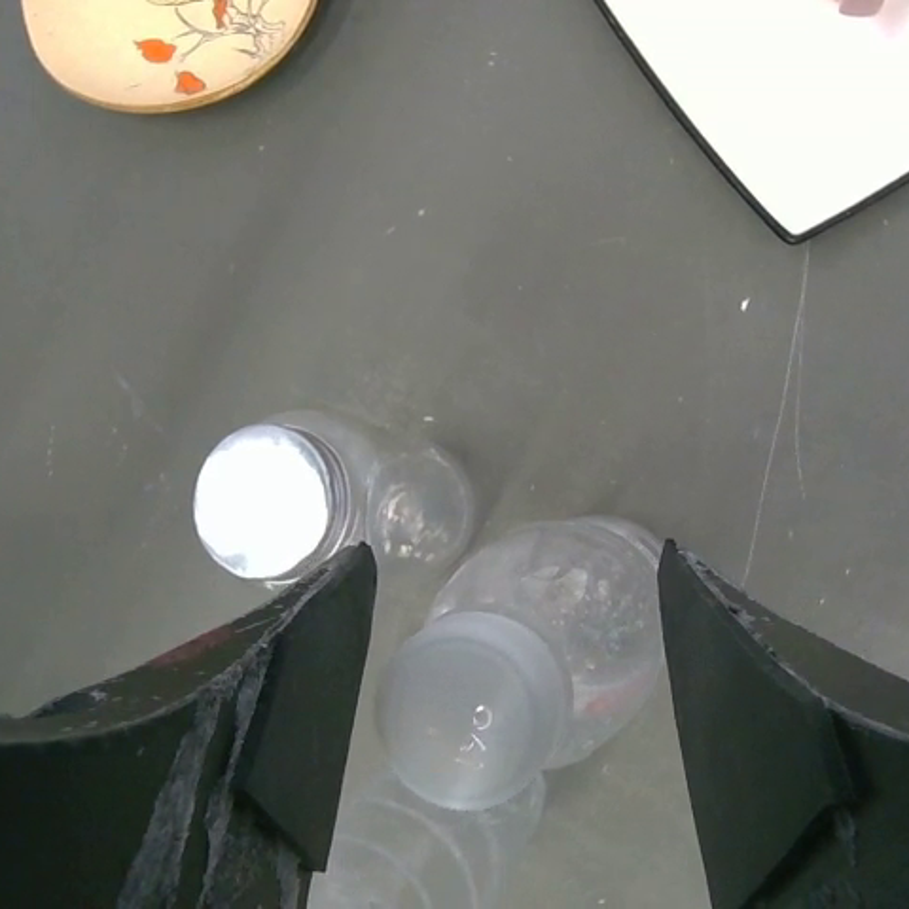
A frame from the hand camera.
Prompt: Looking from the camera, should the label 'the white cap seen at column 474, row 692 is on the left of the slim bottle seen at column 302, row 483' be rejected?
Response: Yes

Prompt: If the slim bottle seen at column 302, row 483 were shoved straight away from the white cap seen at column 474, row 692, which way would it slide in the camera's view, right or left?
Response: Left

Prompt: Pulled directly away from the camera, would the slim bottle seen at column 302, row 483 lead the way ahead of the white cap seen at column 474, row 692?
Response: Yes

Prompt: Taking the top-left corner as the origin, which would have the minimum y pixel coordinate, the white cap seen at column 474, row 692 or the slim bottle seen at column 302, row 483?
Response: The slim bottle

